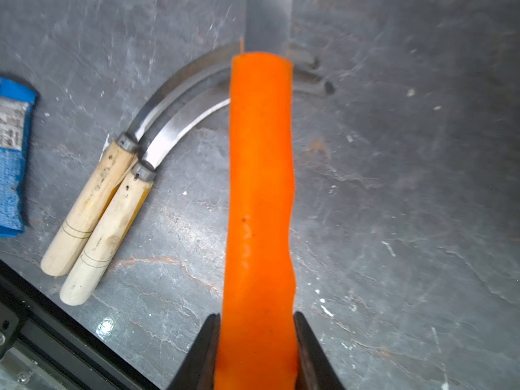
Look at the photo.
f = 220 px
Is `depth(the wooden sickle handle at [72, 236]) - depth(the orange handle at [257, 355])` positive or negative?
positive
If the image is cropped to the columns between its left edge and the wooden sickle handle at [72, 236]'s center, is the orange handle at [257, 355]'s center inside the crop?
no
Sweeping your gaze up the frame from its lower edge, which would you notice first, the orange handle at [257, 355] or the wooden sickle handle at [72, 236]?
the orange handle
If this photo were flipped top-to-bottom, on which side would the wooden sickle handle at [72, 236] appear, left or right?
left
